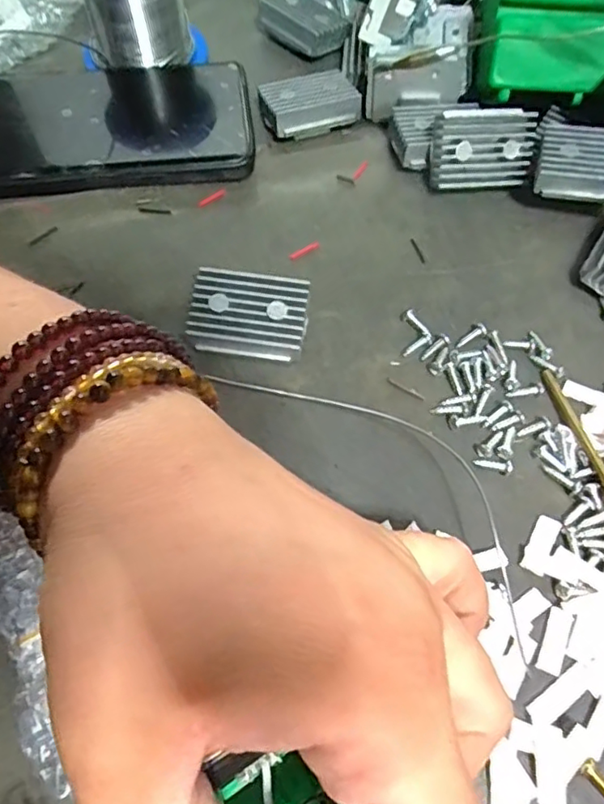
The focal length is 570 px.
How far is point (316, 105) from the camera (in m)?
0.281
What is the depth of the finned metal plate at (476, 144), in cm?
26.2
